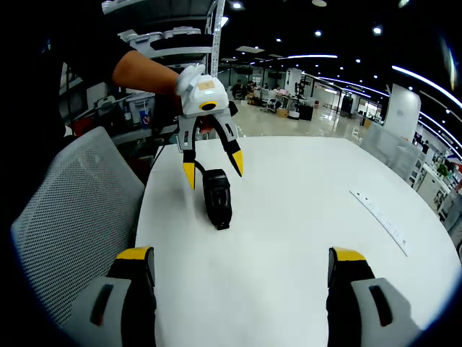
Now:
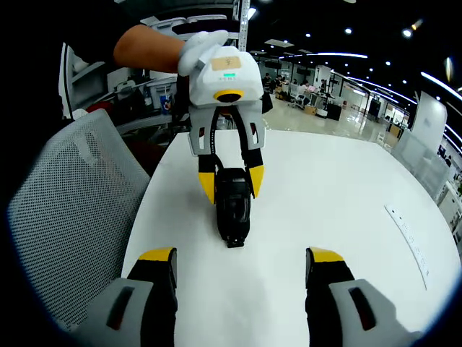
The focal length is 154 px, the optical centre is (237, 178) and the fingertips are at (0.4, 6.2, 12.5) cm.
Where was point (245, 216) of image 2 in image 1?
[227, 203]
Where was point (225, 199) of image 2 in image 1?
[211, 192]
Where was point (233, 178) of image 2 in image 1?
[215, 176]
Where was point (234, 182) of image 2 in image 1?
[216, 178]
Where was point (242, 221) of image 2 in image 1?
[225, 207]
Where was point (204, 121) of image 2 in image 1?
[188, 126]
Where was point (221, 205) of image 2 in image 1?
[209, 197]
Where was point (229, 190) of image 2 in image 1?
[213, 184]
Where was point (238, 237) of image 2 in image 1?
[224, 220]
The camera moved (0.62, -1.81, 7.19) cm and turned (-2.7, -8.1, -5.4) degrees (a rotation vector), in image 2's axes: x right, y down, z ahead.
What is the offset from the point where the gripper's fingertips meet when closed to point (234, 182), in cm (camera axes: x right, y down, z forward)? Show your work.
In image 1: (216, 178)
Lens distortion: too large to triangulate
Depth by eye ≈ 19.1 cm
Right of the camera = (x - centre x) * depth / focal length = (234 - 237) * 19.1 / 154 = -0.4 cm
Down from the camera = (y - centre y) * depth / focal length = (182 - 178) * 19.1 / 154 = 0.5 cm
Offset = (right, down, depth) - fingertips = (-0.4, 0.5, 19.1) - (0.4, 6.2, 12.5) = (-0.8, -5.7, 6.6) cm
Between the fingers? no
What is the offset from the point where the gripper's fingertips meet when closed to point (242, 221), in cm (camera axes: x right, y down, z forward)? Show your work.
In image 1: (225, 207)
Lens distortion: small
With the camera's turn undone = (225, 207) rotated by (2.7, 8.1, 5.4) degrees = (244, 199)
Disparity in y = 199 - 221 = -22 px
Pixels from centre = 199 - 178 = 21 px
Depth = (focal length * move down - pixels from centre * move ahead) / disparity = (154 * (-1.81) - 21 * 7.19) / (-22) = (-278.74 - 150.99) / (-22) = -429.73 / (-22) = 19.5 cm
Right of the camera ≈ 0.6 cm
Down from the camera ≈ 5.6 cm
Offset = (right, down, depth) - fingertips = (0.6, 5.6, 19.5) - (0.4, 6.2, 12.5) = (0.2, -0.6, 7.0) cm
Between the fingers? no
